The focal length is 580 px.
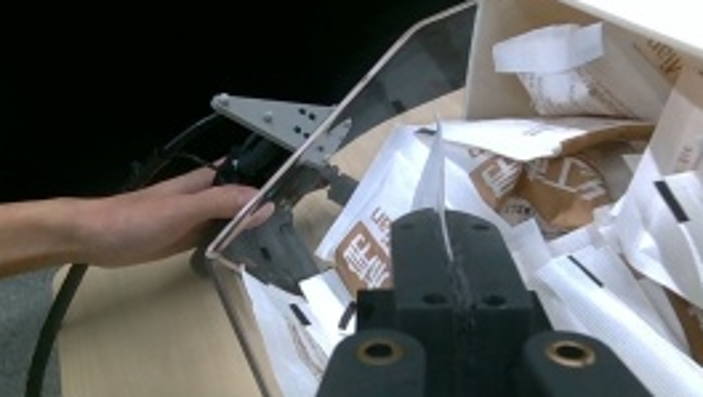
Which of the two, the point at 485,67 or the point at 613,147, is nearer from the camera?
the point at 613,147

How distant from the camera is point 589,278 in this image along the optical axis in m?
0.12

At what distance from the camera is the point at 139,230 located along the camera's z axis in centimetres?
38.3

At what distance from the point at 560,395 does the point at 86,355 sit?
438 millimetres

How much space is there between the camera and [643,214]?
12.0 centimetres

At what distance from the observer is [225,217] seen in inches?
14.83

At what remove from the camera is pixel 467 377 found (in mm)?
81

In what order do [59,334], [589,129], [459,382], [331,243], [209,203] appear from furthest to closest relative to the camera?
1. [59,334]
2. [209,203]
3. [331,243]
4. [589,129]
5. [459,382]

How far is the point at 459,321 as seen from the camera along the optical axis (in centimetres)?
8.2

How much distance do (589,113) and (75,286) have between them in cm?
42.1

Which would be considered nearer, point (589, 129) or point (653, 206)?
point (653, 206)

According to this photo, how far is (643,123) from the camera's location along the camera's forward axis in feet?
0.52

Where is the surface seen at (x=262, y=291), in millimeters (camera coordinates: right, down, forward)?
(-27, 28, 175)

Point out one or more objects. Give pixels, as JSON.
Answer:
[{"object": "white sachet", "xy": [438, 177]}]

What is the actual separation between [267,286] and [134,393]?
268 mm

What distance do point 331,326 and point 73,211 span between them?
0.27 metres

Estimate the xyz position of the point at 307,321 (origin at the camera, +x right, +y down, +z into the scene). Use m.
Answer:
(-0.013, 0.038, 0.179)

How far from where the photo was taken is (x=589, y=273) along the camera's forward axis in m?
0.12
